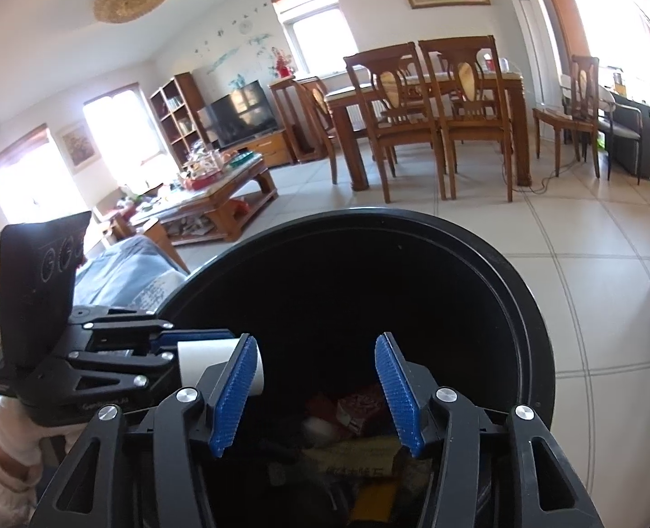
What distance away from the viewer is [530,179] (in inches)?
61.49

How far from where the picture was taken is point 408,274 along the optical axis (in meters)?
0.245

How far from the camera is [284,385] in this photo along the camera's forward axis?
35.4cm

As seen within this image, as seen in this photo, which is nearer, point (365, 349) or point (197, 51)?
point (365, 349)

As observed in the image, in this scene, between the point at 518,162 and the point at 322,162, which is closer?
the point at 518,162

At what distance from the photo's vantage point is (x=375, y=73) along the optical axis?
133.8 centimetres

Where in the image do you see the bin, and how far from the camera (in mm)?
(402, 216), 232 mm

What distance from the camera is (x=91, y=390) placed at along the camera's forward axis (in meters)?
0.097

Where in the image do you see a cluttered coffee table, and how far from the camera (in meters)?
[216,198], 1.976 meters

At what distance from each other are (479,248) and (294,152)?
3.558 metres

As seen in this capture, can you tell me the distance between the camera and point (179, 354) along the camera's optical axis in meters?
0.154

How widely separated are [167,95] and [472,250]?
510.5 cm

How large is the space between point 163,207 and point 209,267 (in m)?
2.437

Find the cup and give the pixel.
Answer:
[203, 361]

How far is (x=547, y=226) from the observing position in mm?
1216

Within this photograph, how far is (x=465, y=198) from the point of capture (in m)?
1.666

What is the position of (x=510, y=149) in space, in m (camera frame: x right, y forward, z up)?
(1.174, 1.377, 0.728)

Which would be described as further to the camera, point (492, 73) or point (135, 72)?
point (135, 72)

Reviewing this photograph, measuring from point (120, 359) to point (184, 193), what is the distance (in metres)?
2.467

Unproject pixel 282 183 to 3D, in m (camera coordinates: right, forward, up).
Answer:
(-0.454, 2.956, 0.879)
